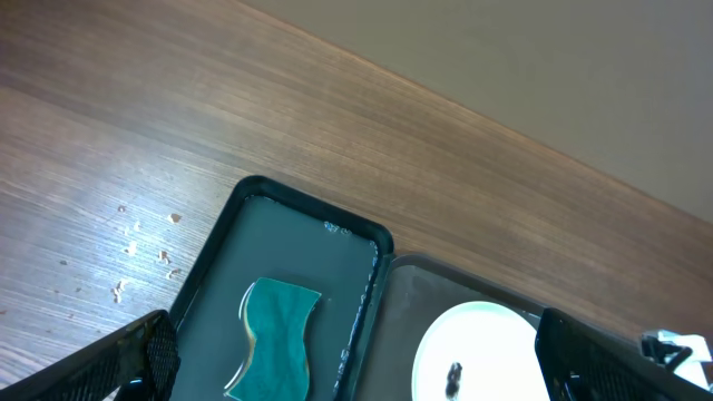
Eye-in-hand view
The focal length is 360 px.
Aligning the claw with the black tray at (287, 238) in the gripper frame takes 3 in left and 6 in down.
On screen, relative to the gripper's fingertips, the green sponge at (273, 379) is lower.
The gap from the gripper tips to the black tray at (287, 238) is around 13 in.
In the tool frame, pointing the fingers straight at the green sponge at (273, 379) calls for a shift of 3 in left and 9 in down.
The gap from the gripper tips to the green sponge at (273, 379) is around 11 in.
